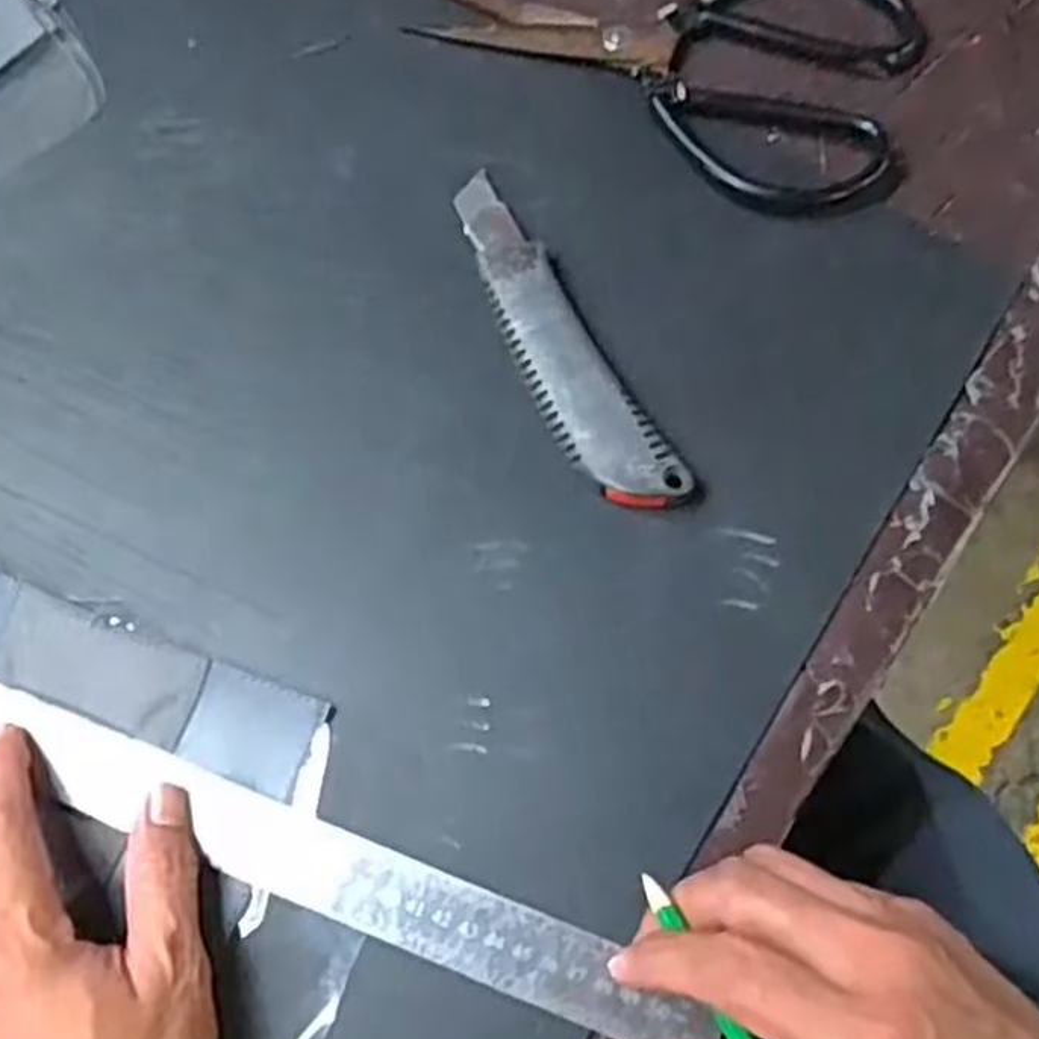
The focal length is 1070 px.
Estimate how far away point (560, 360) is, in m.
0.419
